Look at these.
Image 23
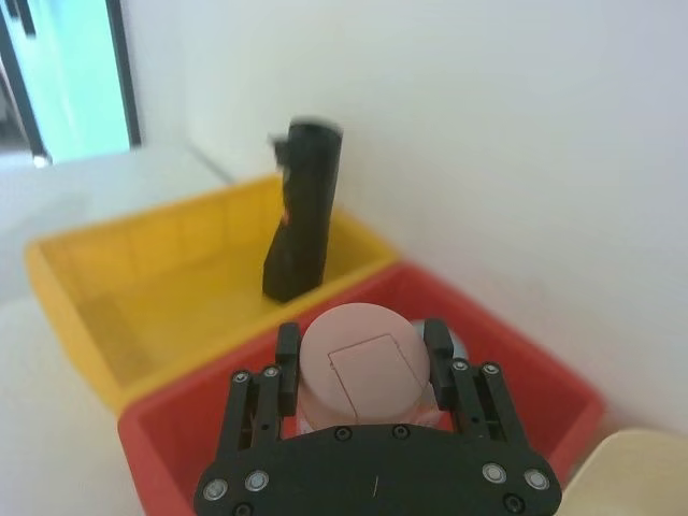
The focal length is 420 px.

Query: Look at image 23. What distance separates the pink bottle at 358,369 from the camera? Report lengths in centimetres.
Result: About 15.8 cm.
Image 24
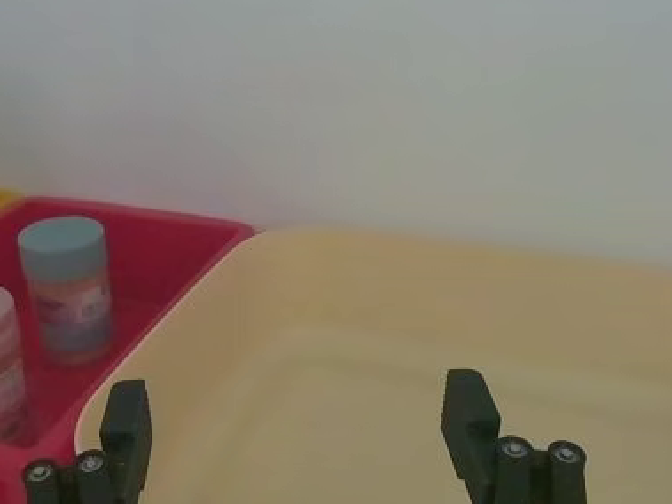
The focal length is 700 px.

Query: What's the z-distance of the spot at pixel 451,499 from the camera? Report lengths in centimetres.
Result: About 33.5 cm.
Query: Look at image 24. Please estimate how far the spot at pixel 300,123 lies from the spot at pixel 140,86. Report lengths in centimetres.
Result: About 10.8 cm.
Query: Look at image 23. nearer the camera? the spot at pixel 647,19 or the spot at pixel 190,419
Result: The spot at pixel 647,19.
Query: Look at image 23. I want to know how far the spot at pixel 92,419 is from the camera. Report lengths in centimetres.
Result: About 29.0 cm.
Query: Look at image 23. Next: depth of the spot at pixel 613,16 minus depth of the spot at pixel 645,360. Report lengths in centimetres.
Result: About -5.2 cm.
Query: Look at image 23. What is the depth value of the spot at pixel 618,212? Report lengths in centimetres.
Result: About 22.6 cm.
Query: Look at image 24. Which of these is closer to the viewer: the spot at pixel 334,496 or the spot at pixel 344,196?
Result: The spot at pixel 334,496.
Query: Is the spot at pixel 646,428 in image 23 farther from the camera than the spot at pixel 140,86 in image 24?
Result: Nope.
